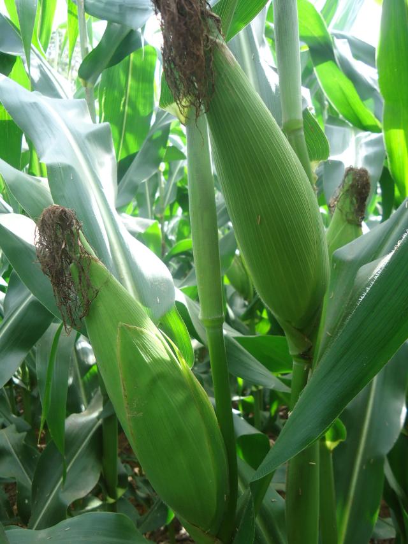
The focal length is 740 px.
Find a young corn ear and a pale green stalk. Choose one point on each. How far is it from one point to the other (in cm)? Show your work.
Young corn ear: at (141, 379), depth ≈ 54.2 cm
Pale green stalk: at (212, 291), depth ≈ 58.4 cm
Difference in the image plane ≈ 8.3 cm
Depth difference = 58.4 - 54.2 = 4.2 cm
Total distance = √(difference in the image plane² + depth difference²) = √(8.3² + 4.2²) = 9.3 cm
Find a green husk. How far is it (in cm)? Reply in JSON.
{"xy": [251, 171], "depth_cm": 54.0}
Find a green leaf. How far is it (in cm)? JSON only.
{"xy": [83, 531], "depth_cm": 59.8}
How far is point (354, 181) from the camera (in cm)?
69.5
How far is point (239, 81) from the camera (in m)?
0.536
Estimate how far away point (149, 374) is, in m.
0.544
